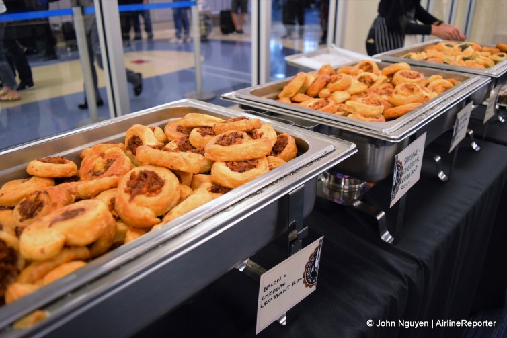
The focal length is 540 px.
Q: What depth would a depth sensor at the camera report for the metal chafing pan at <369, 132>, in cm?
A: 85.3 cm
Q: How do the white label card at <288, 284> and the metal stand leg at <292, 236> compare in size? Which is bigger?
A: the metal stand leg
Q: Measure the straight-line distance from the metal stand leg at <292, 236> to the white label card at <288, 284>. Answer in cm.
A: 6.4 cm
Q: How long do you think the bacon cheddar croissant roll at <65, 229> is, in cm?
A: 10.5 cm
